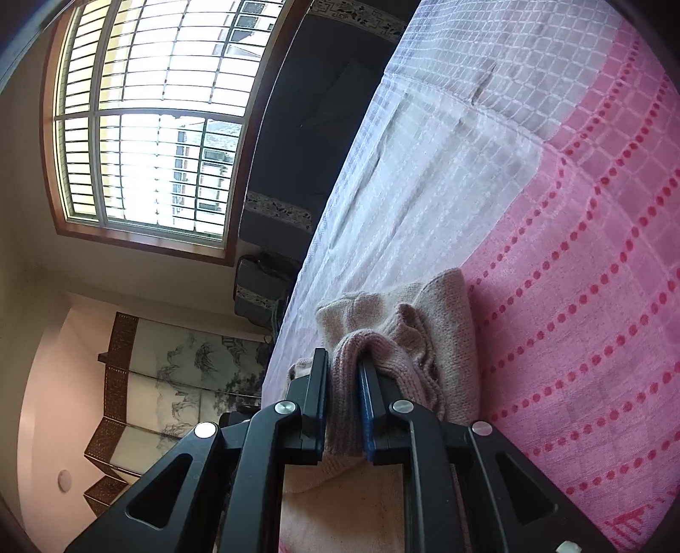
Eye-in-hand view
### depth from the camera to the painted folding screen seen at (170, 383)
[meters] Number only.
1.728

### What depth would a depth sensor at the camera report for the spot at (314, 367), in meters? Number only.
0.104

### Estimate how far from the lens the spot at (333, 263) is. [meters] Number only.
0.331

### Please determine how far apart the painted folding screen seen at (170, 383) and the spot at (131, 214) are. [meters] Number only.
1.377

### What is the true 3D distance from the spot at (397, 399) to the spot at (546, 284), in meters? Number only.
0.069

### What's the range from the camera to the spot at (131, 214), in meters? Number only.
1.497

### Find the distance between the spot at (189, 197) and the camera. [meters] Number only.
1.517

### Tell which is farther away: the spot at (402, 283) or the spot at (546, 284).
spot at (402, 283)

